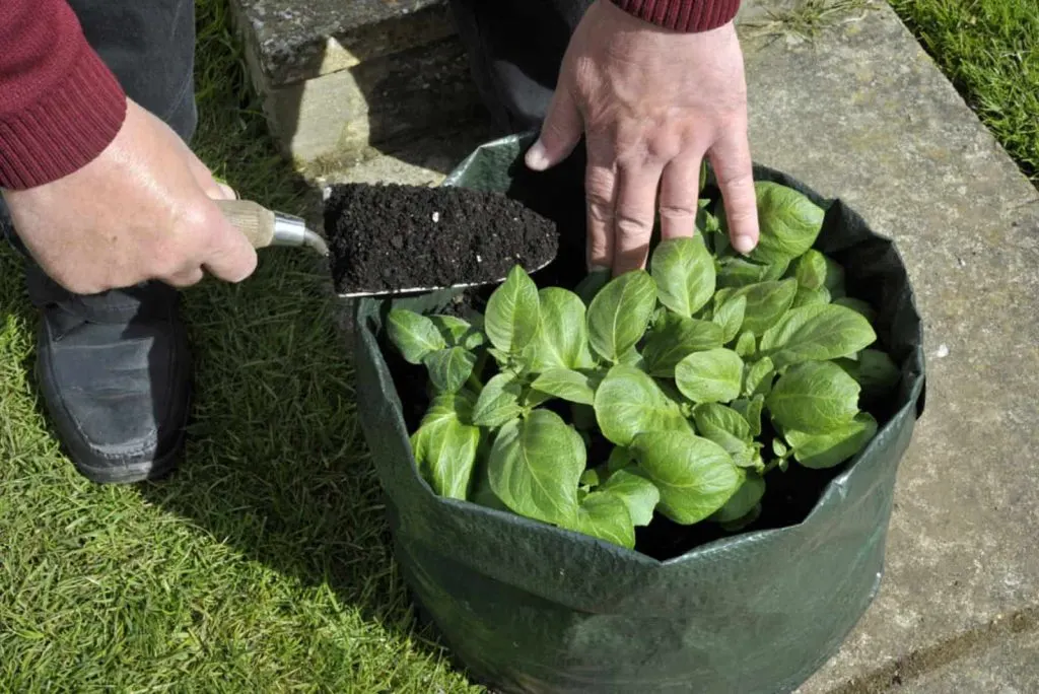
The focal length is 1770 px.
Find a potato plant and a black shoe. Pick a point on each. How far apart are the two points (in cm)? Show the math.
Potato plant: at (650, 382), depth ≈ 96.4 cm
Black shoe: at (114, 377), depth ≈ 126.2 cm
Offset across the image ≈ 36.2 cm
Depth offset = 126.2 - 96.4 = 29.8 cm
Straight-line distance = √(offset across the image² + depth offset²) = √(36.2² + 29.8²) = 46.9 cm
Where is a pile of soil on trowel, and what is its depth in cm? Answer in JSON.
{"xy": [430, 235], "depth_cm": 104.2}
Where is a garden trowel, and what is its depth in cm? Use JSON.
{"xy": [299, 233], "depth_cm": 106.6}
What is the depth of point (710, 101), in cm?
99.2
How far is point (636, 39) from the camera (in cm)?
97.7
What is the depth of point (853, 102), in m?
1.389
